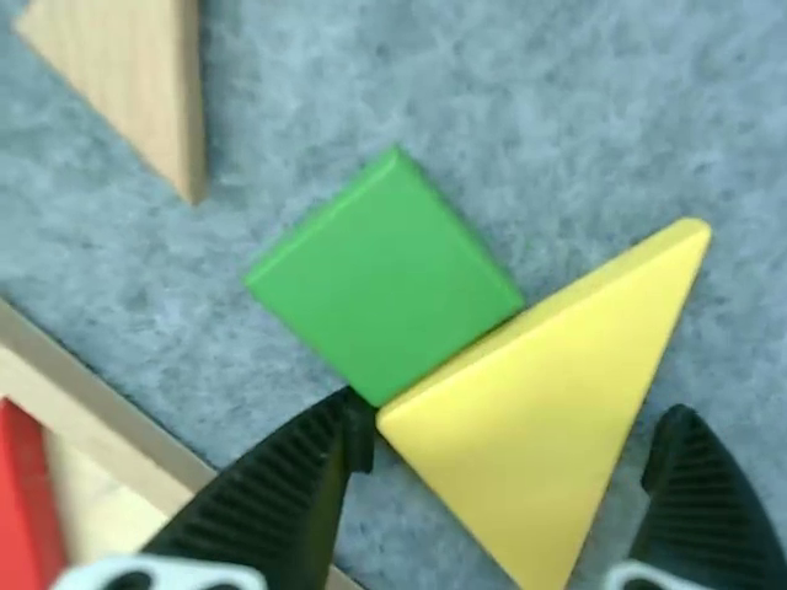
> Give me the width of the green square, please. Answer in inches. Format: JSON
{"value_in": 1.3}
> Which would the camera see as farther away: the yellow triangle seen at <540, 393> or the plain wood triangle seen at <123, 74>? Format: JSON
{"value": "yellow triangle"}
